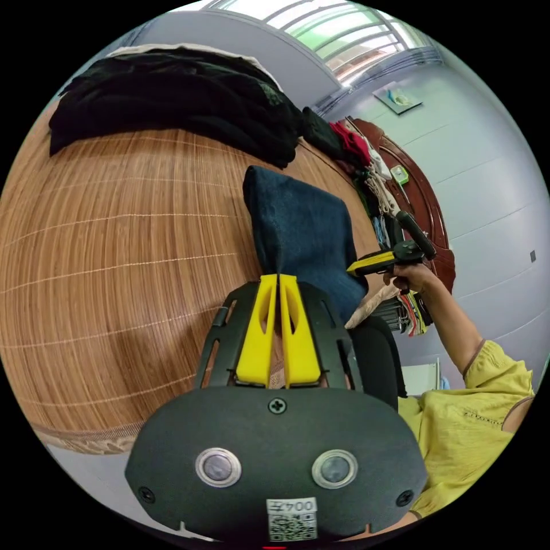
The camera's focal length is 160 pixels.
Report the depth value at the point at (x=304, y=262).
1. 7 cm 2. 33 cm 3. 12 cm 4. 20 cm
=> 2. 33 cm
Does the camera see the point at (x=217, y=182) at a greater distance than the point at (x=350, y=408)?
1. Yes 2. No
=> 1. Yes
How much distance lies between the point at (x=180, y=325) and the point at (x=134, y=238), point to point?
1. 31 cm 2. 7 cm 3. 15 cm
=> 3. 15 cm
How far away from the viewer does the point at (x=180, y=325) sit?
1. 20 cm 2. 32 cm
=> 1. 20 cm
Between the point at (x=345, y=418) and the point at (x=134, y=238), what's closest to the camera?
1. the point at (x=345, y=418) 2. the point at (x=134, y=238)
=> 1. the point at (x=345, y=418)
